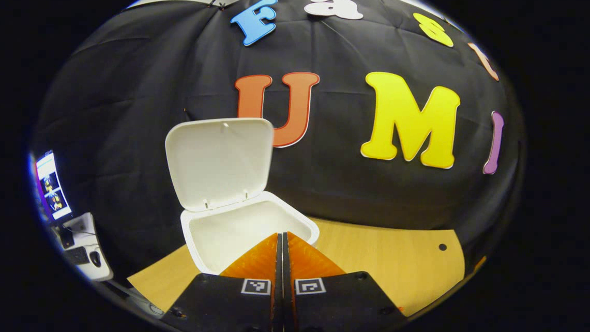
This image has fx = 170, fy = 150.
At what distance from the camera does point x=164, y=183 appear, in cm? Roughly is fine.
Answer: 60 cm
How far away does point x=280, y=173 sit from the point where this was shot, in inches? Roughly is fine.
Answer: 23 in
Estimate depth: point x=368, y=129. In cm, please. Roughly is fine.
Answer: 43 cm
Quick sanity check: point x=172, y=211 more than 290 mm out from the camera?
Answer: Yes
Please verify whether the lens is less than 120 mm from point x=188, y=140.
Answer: No
